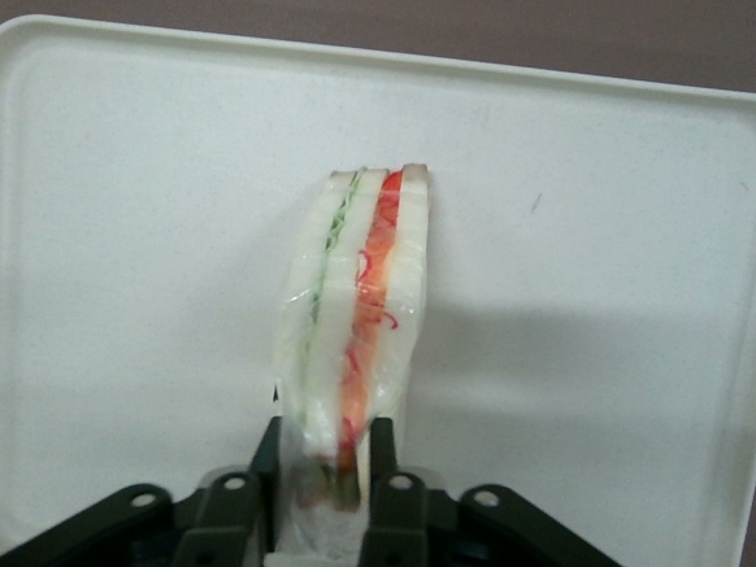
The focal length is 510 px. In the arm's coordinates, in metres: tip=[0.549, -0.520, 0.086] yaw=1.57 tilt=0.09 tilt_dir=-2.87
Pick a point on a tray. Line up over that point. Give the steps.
Tray: at (109, 223)
Where the gripper would land: (333, 443)
Offset right in the image ≈ -0.112 m
Offset up in the image ≈ 0.075 m
Image right, in the arm's axes = (cos(yaw), sin(yaw)) = (cos(1.57), sin(1.57)) = (0.001, 1.000)
Image up, in the arm's axes = (-sin(yaw), cos(yaw)) = (-1.000, 0.001)
Move = offset right · image right + offset up · image up = -0.112 · (0.001, 1.000) + 0.075 · (-1.000, 0.001) = (-0.075, -0.112) m
Target = tip + move = (0.549, -0.520) + (-0.075, -0.112) = (0.474, -0.632) m
Length of the move = √((-0.075)² + (-0.112)²) = 0.135 m
Lined up before the move (within 0.02 m)? 0.135 ≥ 0.02, so no
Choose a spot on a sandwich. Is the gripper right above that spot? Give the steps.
Sandwich: at (352, 328)
Where the gripper would land: (333, 443)
Offset right in the image ≈ 0.007 m
Offset up in the image ≈ 0.039 m
Image right, in the arm's axes = (cos(yaw), sin(yaw)) = (cos(1.57), sin(1.57)) = (0.001, 1.000)
Image up, in the arm's axes = (-sin(yaw), cos(yaw)) = (-1.000, 0.001)
Move = offset right · image right + offset up · image up = 0.007 · (0.001, 1.000) + 0.039 · (-1.000, 0.001) = (-0.039, 0.007) m
Target = tip + move = (0.549, -0.520) + (-0.039, 0.007) = (0.510, -0.513) m
Length of the move = √((-0.039)² + 0.007²) = 0.040 m
Lined up (within 0.02 m)? 0.040 ≥ 0.02, so no
